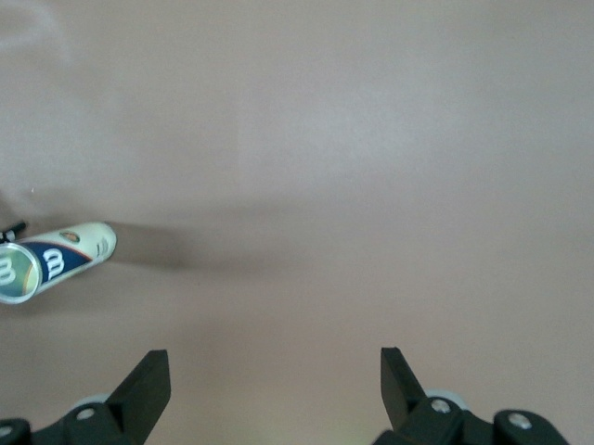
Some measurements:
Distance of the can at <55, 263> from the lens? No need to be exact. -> approximately 477 millimetres
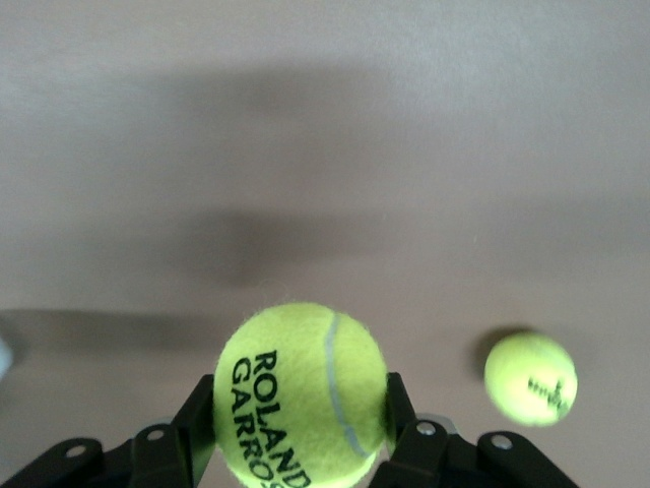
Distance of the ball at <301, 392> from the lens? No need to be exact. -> approximately 122 millimetres
